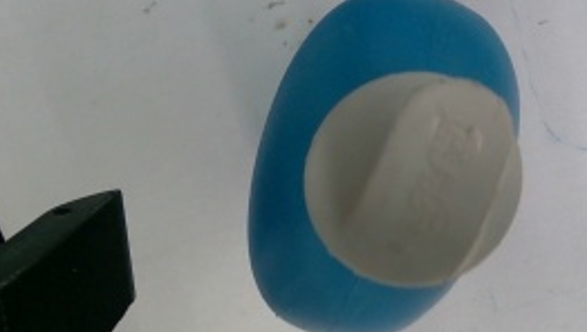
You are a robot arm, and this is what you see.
depth from camera for the point at <520, 203>
Answer: It's 10.1 inches away.
The point at <585, 200> and the point at <520, 203>: distance?
Answer: My estimate is 1.4 inches.
distance camera the point at <200, 86>
Answer: Somewhere near 10.2 inches.
